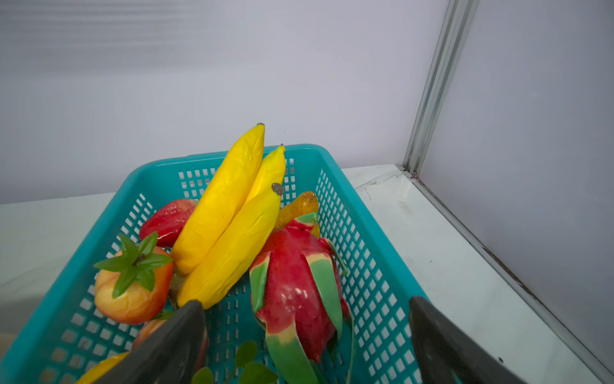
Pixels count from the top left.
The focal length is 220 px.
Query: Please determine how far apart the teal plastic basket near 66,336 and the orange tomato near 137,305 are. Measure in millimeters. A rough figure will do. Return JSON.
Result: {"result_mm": 40}
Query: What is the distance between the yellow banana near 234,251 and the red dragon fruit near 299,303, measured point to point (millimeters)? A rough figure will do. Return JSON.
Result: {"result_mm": 66}
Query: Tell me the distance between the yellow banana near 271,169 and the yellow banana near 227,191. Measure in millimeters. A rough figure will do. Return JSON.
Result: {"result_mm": 48}
